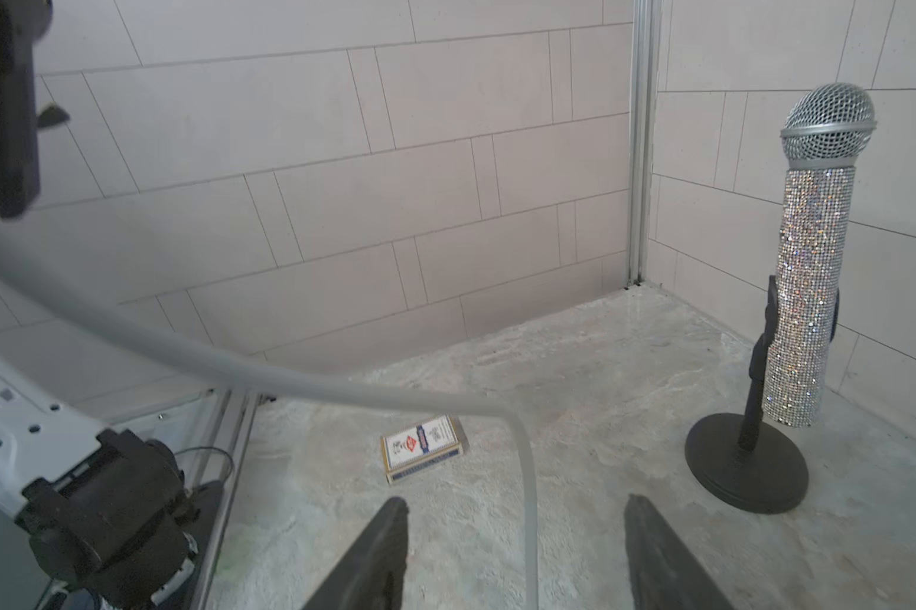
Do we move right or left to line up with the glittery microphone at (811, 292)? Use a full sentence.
The lateral correction needed for the glittery microphone at (811, 292) is to the right.

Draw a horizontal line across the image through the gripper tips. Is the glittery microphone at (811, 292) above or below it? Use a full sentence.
The glittery microphone at (811, 292) appears above the gripper tips in the image.

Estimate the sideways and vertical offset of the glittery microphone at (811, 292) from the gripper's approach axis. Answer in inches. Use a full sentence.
Aligning the claw with the glittery microphone at (811, 292) in the gripper's frame takes 8.2 inches to the right and 1.7 inches down.

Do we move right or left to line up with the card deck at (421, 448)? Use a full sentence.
The lateral correction needed for the card deck at (421, 448) is to the left.

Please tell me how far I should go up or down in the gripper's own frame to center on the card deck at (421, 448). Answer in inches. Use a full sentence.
For the arm to point straight at the card deck at (421, 448), its up/down shift in gripper coordinates is 11.4 inches down.

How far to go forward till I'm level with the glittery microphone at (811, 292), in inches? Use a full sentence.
The approach-axis offset between the TCP and the glittery microphone at (811, 292) is 7.5 inches.

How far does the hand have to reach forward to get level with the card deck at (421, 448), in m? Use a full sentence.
Along the gripper's pointing direction, the card deck at (421, 448) lies ahead of the fingertips by 0.284 meters.

